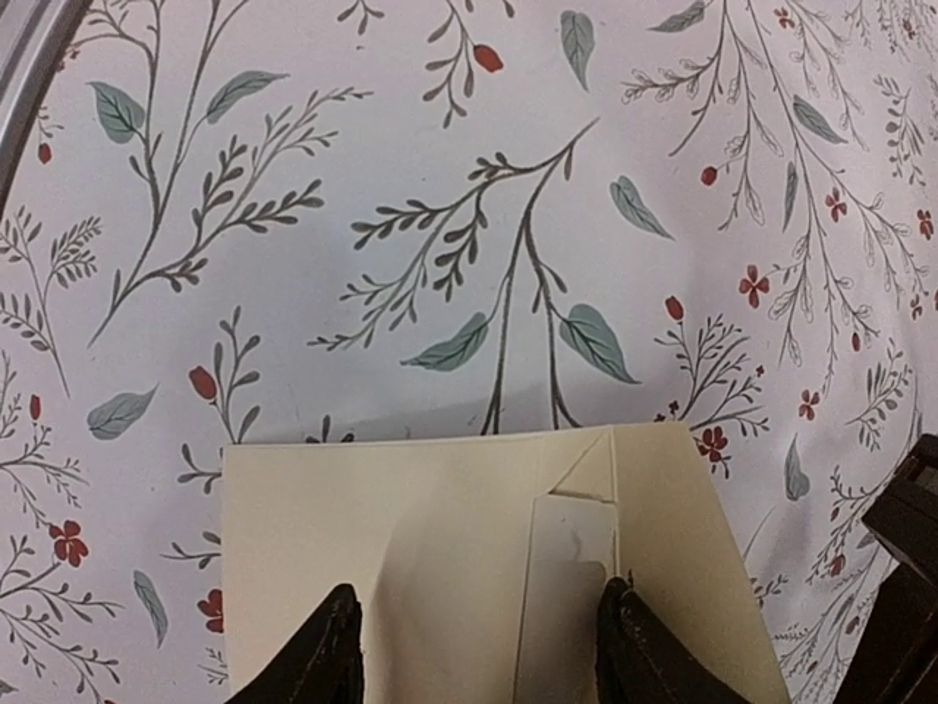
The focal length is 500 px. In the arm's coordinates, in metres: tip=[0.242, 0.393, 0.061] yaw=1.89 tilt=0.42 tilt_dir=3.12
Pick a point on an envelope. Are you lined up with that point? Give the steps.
Envelope: pixel (295, 527)
Spot straight below the gripper: (450, 514)
Offset right in the image ~ -0.044 m
Offset up in the image ~ 0.003 m
Image right, in the arm's axes = (cos(yaw), sin(yaw)) = (cos(1.89), sin(1.89)) = (-0.314, 0.949)
Image up, in the arm's axes = (-sin(yaw), cos(yaw)) = (-0.949, -0.314)
Move = offset right * image right + offset up * image up = -0.044 * (-0.314, 0.949) + 0.003 * (-0.949, -0.314) = (0.011, -0.043) m
Goal = tip + move = (0.242, 0.393) + (0.011, -0.043) = (0.253, 0.350) m
Length of the move = sqrt(0.011**2 + (-0.043)**2) = 0.044 m
Lined up (within 0.02 m)? 0.044 >= 0.02, so no
